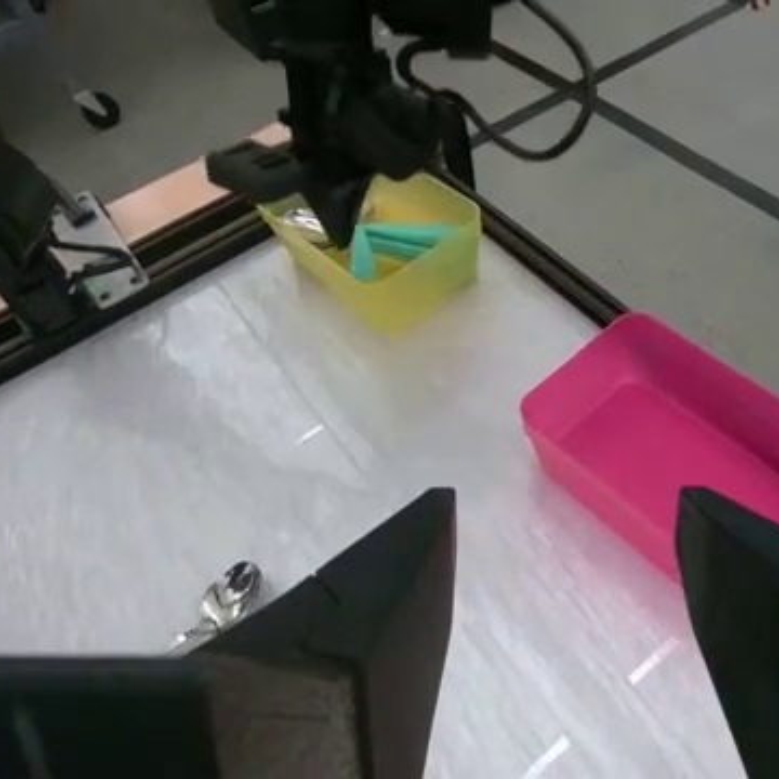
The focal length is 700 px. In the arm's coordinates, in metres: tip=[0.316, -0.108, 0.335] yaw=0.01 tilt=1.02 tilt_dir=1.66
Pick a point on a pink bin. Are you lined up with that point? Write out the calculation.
Pink bin: pixel (687, 433)
Spot straight below the gripper: below the picture
Gap right in the picture ~ 0.086 m
Gap up in the picture ~ 0.238 m
Picture right, in the arm's axes = (cos(yaw), sin(yaw)) = (cos(0.01), sin(0.01)) = (1.000, 0.010)
Picture up, in the arm's axes = (-sin(yaw), cos(yaw)) = (-0.010, 1.000)
Move = gap right * picture right + gap up * picture up = 0.086 * (1.000, 0.010) + 0.238 * (-0.010, 1.000) = (0.084, 0.239) m
Goal = tip + move = (0.316, -0.108) + (0.084, 0.239) = (0.400, 0.131) m
Distance to move = sqrt(0.084**2 + 0.239**2) = 0.253 m
Lined up (within 0.02 m)? 0.253 >= 0.02, so no
